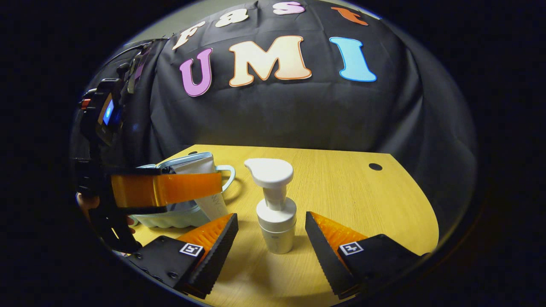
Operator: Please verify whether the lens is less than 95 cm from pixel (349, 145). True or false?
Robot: true
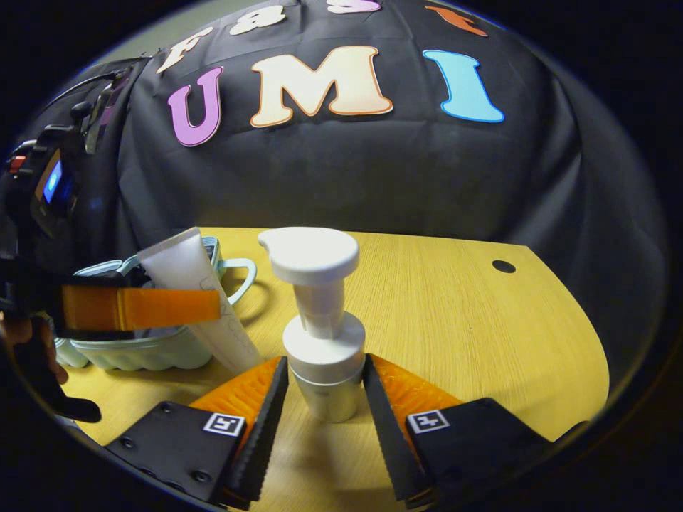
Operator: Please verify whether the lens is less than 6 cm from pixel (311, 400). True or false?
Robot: false
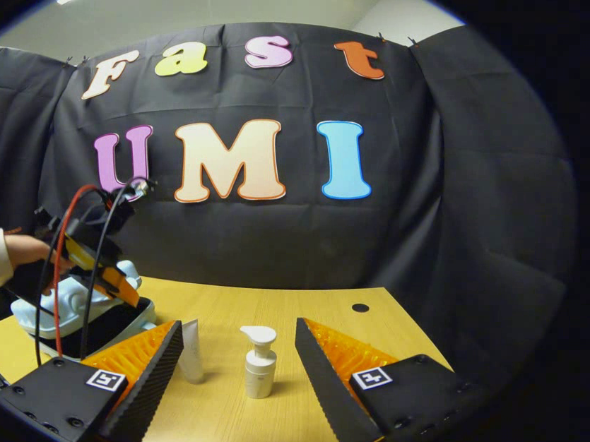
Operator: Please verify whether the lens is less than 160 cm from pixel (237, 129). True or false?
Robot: true
